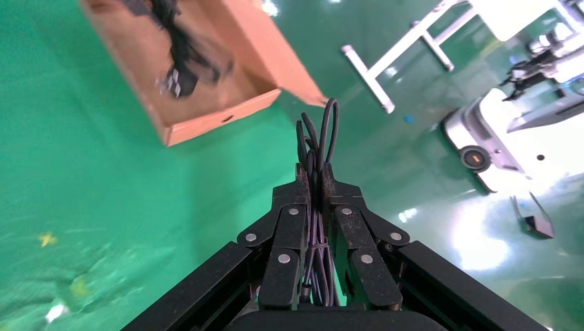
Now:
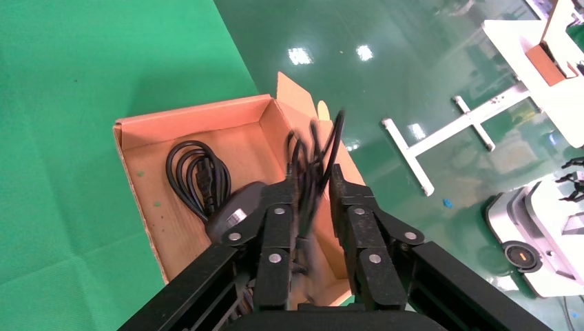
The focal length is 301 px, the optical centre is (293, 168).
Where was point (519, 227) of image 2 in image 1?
[471, 132]
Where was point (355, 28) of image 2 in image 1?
out of view
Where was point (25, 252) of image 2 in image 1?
[34, 65]
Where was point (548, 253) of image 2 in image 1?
[496, 151]
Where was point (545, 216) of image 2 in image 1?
[491, 119]
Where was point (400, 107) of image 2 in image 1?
[360, 35]
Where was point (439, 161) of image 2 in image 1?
[396, 78]
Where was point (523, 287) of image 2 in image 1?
[478, 186]
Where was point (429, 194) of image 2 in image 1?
[390, 111]
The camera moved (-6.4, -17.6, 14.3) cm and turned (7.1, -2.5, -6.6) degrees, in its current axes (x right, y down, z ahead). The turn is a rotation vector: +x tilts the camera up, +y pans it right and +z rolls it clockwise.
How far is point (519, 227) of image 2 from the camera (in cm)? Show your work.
Match in image 1: (471, 132)
Lens distortion: small
Corrected for the turn = (471, 132) rotated by (-7.1, 2.5, 6.6) degrees = (490, 191)
Parallax in y = 191 - 227 = -36 px
Pixels from centre = 191 - 168 = 23 px
Depth = (focal length * move down - pixels from centre * move ahead) / parallax = (301 * (-17.6) - 23 * 14.3) / (-36) = (-5297.6 - 328.9) / (-36) = -5626.5 / (-36) = 156.3 cm
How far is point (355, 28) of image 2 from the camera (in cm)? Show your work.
Match in image 1: out of view, so can't triangulate
Depth by eye ~ 191.4 cm
